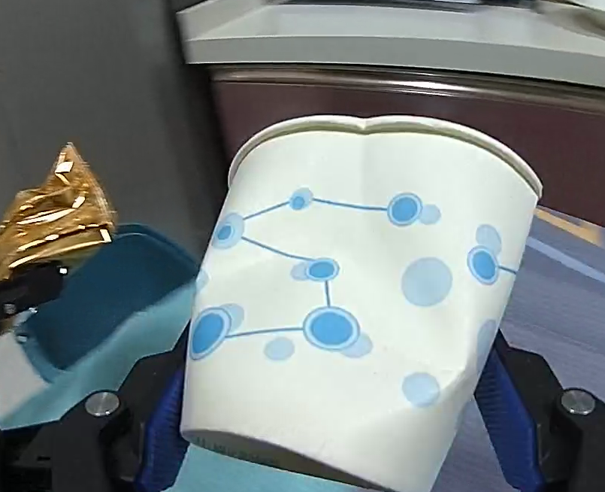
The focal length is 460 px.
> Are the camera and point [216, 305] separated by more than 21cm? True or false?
False
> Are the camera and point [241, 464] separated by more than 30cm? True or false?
False
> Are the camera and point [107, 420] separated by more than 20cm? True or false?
False
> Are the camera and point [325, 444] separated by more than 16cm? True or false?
False
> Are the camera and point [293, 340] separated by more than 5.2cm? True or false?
True
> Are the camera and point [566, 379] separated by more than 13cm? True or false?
True
